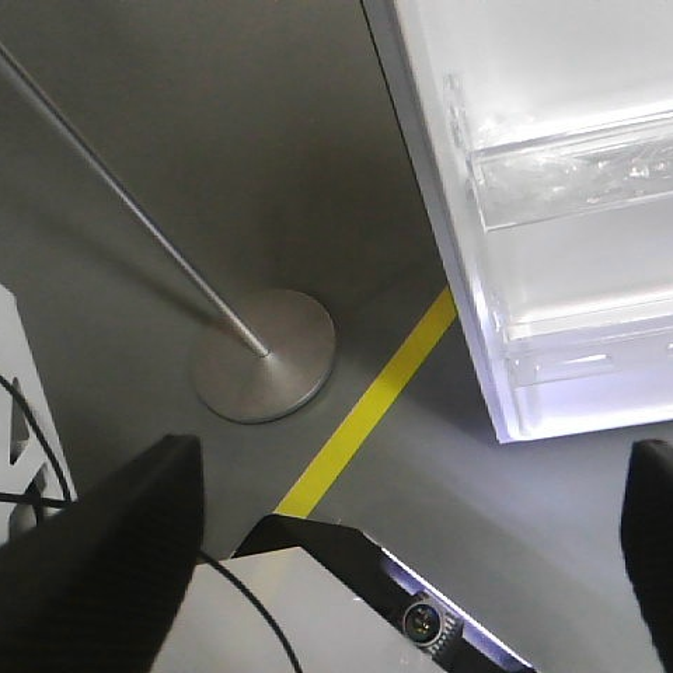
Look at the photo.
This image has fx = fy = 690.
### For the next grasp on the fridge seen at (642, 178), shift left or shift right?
right

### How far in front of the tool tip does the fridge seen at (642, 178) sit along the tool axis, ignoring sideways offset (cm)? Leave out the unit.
36.4

